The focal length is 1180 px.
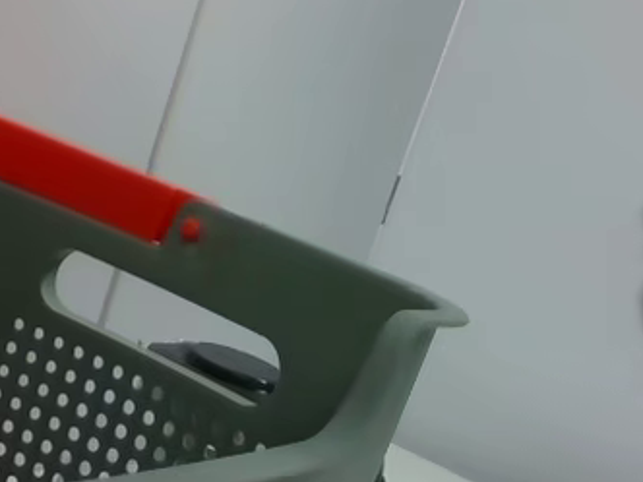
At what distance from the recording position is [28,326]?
1.522ft

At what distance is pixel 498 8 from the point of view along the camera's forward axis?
980 millimetres

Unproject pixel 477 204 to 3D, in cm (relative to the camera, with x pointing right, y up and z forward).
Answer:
(12.7, 3.0, 98.3)

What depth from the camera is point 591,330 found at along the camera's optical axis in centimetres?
94.6

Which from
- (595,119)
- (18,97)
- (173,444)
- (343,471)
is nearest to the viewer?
(343,471)

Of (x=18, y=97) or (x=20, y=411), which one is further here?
(x=18, y=97)

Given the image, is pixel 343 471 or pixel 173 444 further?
pixel 173 444

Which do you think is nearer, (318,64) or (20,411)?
(20,411)

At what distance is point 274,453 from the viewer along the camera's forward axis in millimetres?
279

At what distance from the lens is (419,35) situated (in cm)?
92.8

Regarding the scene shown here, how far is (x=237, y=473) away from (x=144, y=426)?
19.2cm

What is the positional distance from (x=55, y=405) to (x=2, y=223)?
0.250 feet

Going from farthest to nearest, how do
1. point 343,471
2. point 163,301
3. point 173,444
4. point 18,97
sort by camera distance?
point 163,301 → point 18,97 → point 173,444 → point 343,471

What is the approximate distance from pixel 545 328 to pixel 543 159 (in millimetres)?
135

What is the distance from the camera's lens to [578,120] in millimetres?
955

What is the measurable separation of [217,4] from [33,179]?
0.23 m

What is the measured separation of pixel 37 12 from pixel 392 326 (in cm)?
29.1

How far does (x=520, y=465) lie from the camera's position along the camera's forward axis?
3.168ft

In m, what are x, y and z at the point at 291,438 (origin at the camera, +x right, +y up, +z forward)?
(-0.010, -0.069, 0.410)

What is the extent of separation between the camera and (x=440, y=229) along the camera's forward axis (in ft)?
3.26

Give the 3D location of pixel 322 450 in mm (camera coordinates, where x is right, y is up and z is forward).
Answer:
(0, -53, 295)

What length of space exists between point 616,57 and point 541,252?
16.0 cm

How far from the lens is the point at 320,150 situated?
2.754ft
